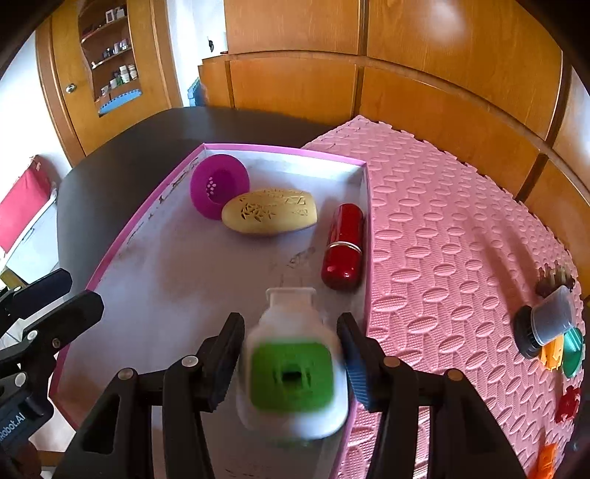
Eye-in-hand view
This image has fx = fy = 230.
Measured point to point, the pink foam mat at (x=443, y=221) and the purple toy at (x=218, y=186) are 22.9 centimetres apart.
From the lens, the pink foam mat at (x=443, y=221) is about 20.3 centimetres away.
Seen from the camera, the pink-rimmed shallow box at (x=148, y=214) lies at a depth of 17.5 centimetres.
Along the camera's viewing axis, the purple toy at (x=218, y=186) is 18.0 centimetres out.
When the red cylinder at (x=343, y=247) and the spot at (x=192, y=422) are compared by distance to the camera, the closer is the spot at (x=192, y=422).
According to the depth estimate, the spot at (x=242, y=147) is 22.2 centimetres from the camera.
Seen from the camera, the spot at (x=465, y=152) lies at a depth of 28.8 centimetres.
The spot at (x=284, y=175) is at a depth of 22.8 centimetres.
